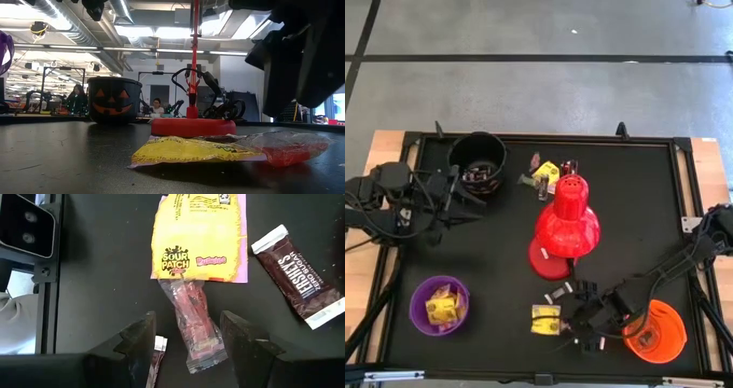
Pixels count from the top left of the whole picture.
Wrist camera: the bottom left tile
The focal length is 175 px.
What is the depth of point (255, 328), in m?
0.078
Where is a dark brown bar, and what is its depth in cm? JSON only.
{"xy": [302, 282], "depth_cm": 12.7}
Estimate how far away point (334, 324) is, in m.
0.128
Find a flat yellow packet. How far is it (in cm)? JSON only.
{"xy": [196, 239], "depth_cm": 13.8}
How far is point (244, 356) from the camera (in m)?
0.079
